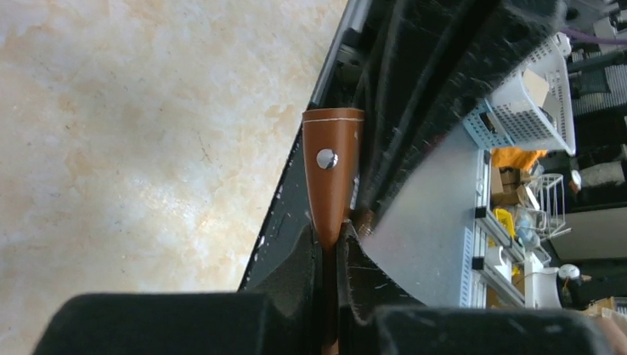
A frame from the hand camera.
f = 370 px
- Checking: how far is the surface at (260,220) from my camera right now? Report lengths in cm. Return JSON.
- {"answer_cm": 40.7}
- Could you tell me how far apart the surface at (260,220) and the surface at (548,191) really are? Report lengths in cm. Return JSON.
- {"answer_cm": 408.5}
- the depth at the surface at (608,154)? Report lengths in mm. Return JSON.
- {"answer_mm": 3886}
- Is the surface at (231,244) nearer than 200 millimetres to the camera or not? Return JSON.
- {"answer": false}
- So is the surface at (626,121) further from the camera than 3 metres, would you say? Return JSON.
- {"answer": true}
